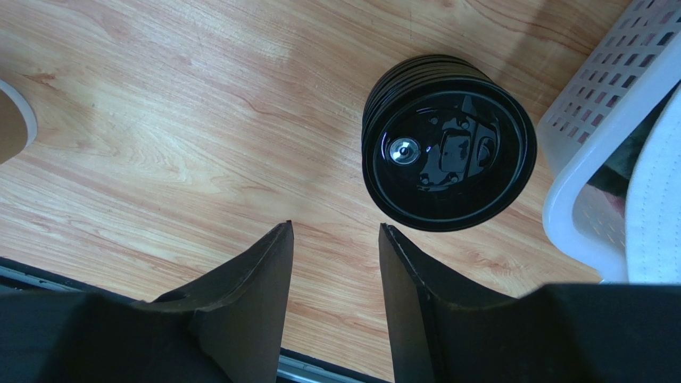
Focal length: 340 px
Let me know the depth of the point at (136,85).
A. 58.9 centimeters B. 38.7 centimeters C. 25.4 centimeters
C. 25.4 centimeters
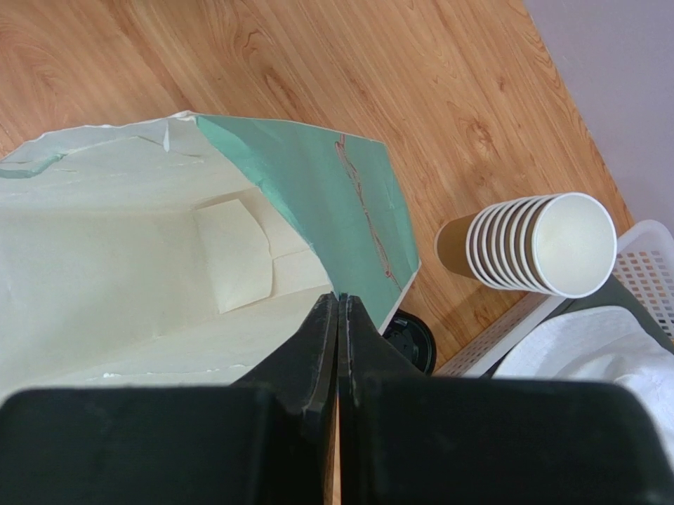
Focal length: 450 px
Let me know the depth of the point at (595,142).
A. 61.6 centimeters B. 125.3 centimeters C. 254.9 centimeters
A. 61.6 centimeters
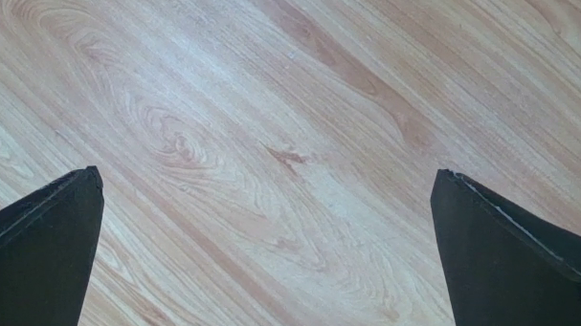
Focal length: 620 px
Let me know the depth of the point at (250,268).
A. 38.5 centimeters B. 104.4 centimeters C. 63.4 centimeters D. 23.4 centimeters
A. 38.5 centimeters
